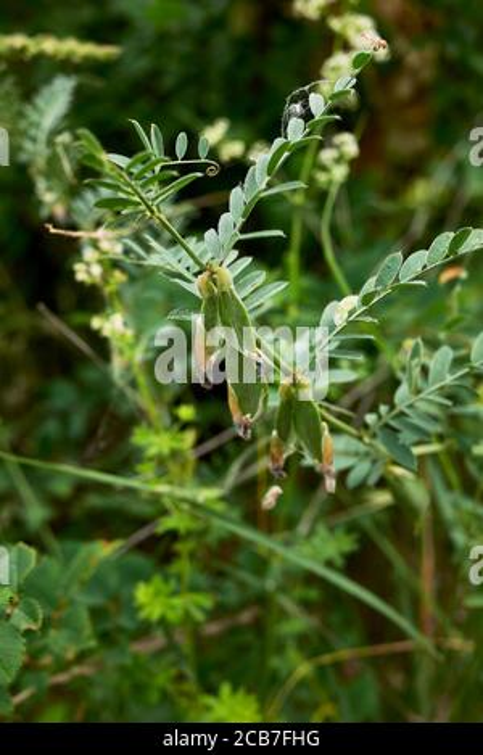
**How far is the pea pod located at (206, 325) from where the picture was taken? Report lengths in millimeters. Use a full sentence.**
Seen from the camera, the pea pod located at (206, 325) lies at a depth of 424 mm.

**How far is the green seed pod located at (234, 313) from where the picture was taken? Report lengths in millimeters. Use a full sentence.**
Seen from the camera, the green seed pod located at (234, 313) lies at a depth of 419 mm.

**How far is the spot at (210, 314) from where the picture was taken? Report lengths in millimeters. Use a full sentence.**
Seen from the camera, the spot at (210, 314) lies at a depth of 421 mm.

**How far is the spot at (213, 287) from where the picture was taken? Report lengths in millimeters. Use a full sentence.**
Seen from the camera, the spot at (213, 287) lies at a depth of 418 mm.

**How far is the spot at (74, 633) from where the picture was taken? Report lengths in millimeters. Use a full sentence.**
Seen from the camera, the spot at (74, 633) lies at a depth of 528 mm.

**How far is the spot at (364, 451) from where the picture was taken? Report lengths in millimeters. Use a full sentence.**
Seen from the camera, the spot at (364, 451) lies at a depth of 508 mm.

